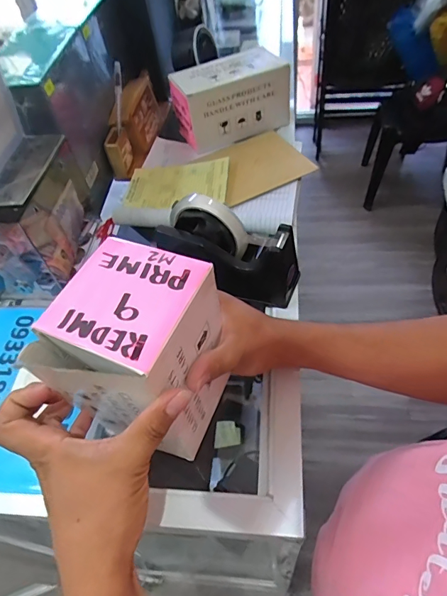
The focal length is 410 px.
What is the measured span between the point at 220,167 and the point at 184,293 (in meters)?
0.37

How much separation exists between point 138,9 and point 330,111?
188.4cm

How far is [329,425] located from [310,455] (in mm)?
125

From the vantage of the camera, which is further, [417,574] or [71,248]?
[71,248]

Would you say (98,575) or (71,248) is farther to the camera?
(71,248)

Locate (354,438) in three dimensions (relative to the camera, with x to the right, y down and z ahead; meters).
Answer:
(0.451, 0.485, 1.409)

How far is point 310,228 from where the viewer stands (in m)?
2.02

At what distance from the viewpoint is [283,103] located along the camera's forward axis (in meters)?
0.66

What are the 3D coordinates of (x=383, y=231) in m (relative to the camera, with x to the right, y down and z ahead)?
(0.780, -0.324, 1.997)

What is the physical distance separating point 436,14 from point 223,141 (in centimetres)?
169.1

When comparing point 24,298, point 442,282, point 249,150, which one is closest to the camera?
point 24,298

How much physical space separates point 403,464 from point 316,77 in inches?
91.98

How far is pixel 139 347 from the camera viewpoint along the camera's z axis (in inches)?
10.17

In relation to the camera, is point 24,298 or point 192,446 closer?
point 192,446

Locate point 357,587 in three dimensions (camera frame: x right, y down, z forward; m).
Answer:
(0.092, 0.199, 0.282)

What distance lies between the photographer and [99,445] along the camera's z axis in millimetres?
275

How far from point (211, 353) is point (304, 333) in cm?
10.4

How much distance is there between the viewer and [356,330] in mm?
399

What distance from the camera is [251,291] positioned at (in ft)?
1.53

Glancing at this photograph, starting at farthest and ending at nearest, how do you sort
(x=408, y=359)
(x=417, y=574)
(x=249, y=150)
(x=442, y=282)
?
(x=442, y=282), (x=249, y=150), (x=408, y=359), (x=417, y=574)

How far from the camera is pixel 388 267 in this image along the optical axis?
1.84 meters

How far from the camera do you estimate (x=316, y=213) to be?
2075 mm

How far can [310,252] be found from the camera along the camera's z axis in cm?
191.0
